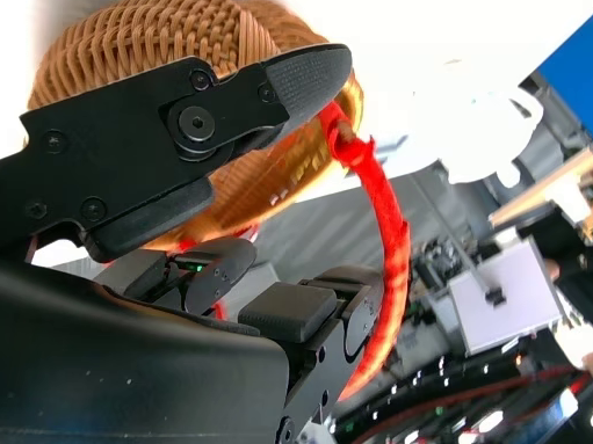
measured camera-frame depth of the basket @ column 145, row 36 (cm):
18.7
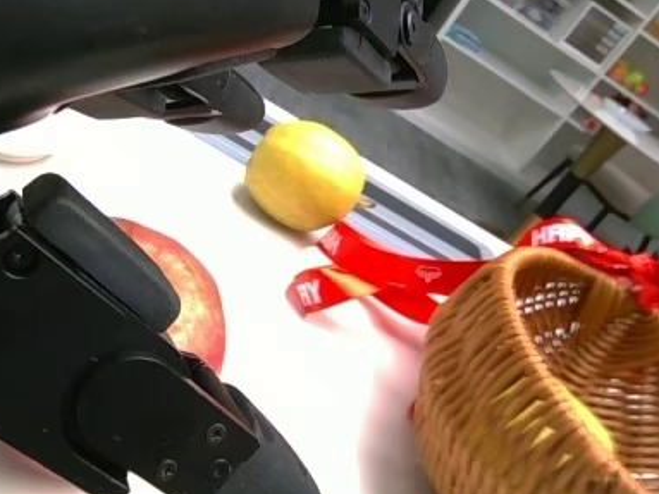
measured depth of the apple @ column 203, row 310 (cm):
20.6
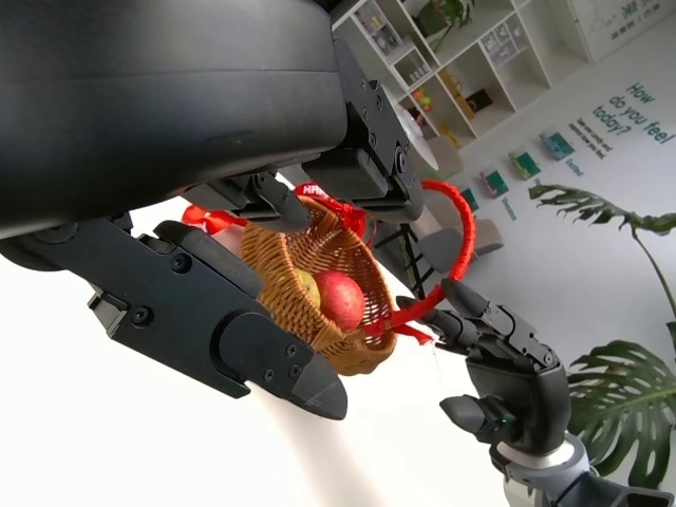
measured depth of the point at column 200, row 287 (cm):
9.5
